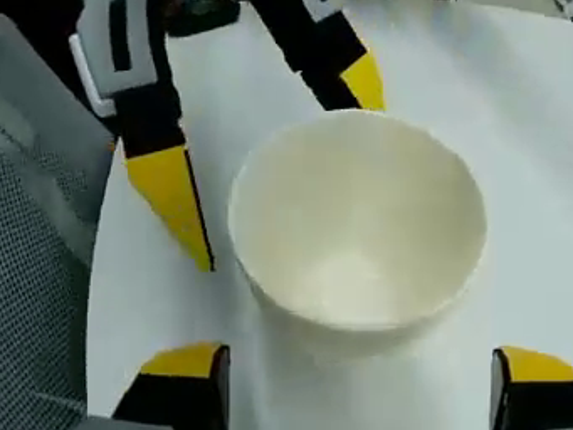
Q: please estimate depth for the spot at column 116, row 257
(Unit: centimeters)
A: 22.5 centimeters.
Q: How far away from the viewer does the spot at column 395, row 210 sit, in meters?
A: 0.118 meters.
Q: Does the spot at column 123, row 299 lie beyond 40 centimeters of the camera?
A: No.
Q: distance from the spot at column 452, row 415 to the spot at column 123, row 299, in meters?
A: 0.206 meters.
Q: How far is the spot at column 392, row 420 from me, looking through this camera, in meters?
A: 0.160 meters.
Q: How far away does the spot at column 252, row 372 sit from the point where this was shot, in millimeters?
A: 182 millimeters.
